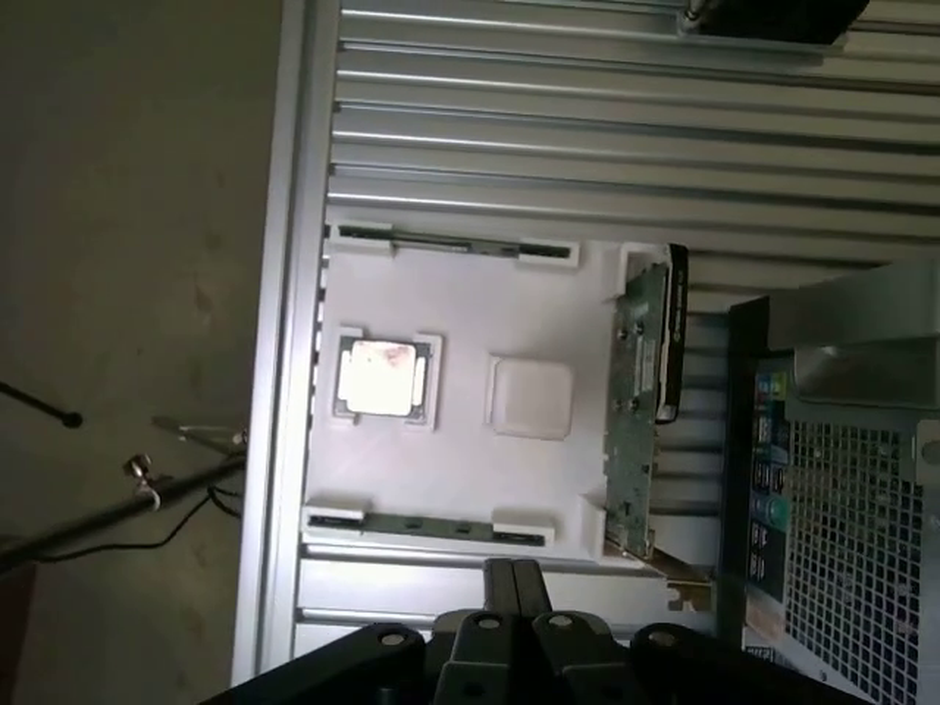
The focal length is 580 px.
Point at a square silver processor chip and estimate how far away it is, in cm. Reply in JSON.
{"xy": [384, 379], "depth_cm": 33.8}
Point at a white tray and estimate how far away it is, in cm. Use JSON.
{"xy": [454, 470], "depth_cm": 35.0}
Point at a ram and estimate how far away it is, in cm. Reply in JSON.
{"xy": [425, 526], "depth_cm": 33.7}
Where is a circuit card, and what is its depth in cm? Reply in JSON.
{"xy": [641, 397], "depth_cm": 29.4}
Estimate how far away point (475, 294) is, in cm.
35.4
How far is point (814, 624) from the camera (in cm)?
27.5
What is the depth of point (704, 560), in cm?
35.8
